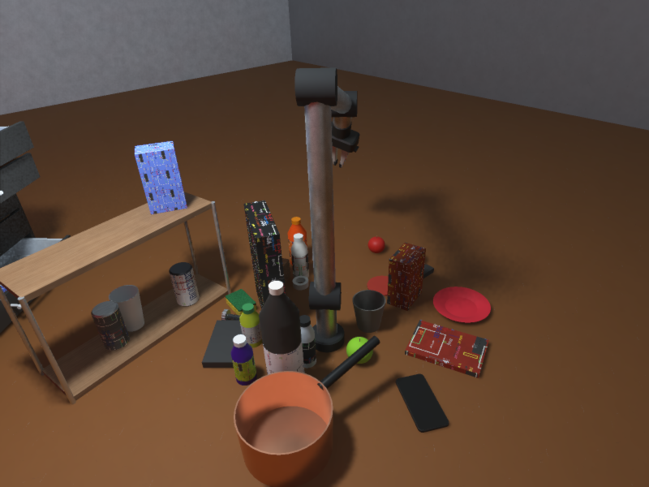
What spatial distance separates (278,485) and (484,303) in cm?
76.7

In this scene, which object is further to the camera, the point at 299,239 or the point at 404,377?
the point at 299,239

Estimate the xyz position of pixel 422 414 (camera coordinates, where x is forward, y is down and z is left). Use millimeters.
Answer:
(1013, 384, -220)

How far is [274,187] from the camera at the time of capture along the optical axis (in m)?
2.088

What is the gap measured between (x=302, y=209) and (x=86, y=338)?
36.90 inches

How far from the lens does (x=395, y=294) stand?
1.317 m

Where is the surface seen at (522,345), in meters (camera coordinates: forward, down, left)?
(1.192, 0.269, -0.524)

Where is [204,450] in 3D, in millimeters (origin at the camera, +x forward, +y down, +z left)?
(965, 444, 256)

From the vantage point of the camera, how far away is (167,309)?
1344 mm

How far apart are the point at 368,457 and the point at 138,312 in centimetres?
72.9

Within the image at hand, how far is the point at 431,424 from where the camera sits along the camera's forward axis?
0.991 meters

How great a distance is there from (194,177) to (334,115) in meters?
1.159

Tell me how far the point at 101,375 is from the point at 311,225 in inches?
26.02

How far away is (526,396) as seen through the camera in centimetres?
105.4

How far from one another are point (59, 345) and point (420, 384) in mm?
984

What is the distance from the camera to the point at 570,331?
1228mm

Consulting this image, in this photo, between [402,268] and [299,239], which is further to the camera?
[299,239]

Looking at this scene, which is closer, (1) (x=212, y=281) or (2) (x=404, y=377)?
(2) (x=404, y=377)

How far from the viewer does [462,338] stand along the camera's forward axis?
1.202 metres

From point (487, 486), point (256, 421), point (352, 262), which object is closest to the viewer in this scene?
point (487, 486)

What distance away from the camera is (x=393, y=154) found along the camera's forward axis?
7.810 ft

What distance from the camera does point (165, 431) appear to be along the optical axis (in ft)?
3.310

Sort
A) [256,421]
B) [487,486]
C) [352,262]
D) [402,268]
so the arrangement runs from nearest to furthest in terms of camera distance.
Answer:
[487,486] < [256,421] < [402,268] < [352,262]
